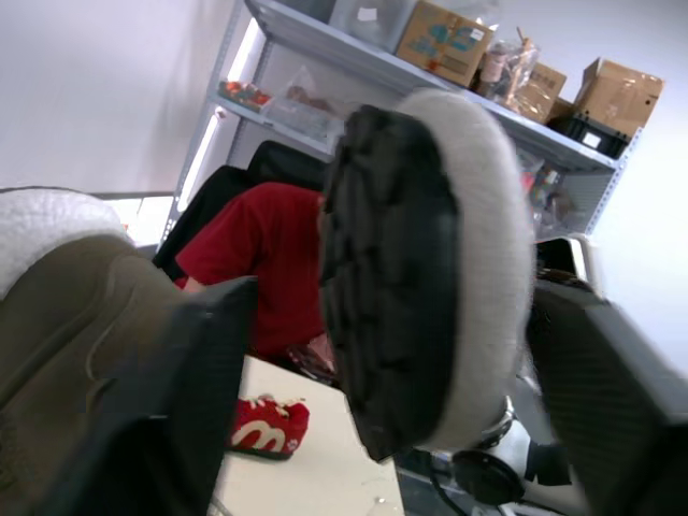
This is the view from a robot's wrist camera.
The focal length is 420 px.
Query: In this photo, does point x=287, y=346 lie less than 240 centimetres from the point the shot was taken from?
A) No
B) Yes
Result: B
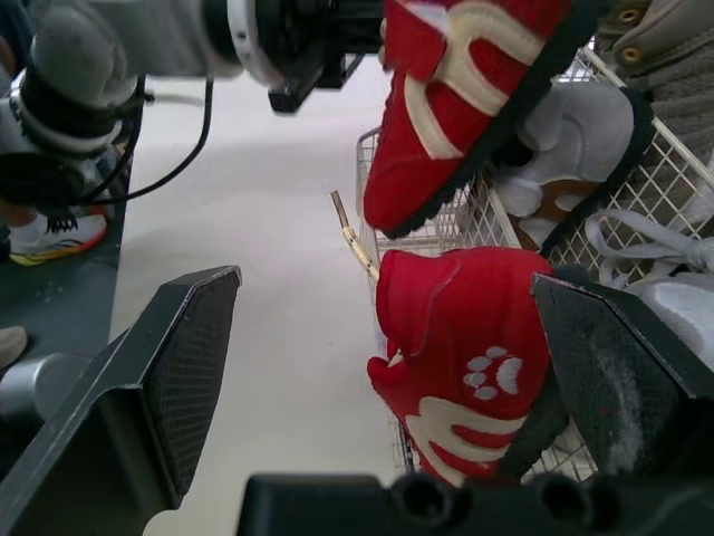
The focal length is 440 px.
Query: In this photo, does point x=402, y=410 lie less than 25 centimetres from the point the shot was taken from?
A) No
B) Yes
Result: B
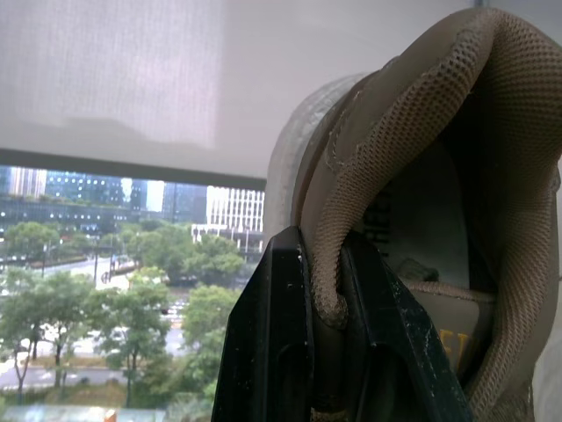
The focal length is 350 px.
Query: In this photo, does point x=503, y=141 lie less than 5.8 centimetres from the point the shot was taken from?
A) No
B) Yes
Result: A
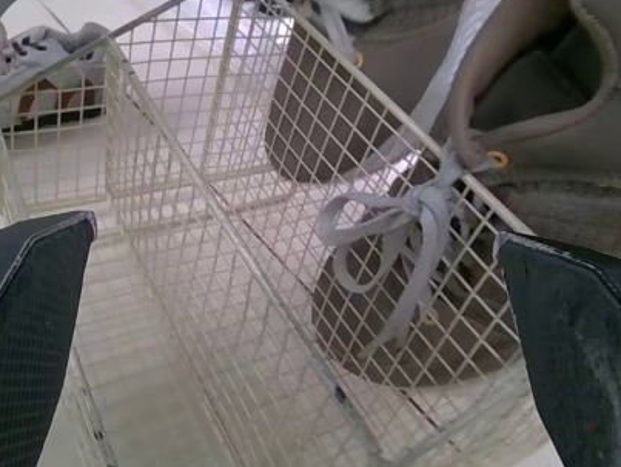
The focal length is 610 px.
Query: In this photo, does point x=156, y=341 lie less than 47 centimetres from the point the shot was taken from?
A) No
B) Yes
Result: B
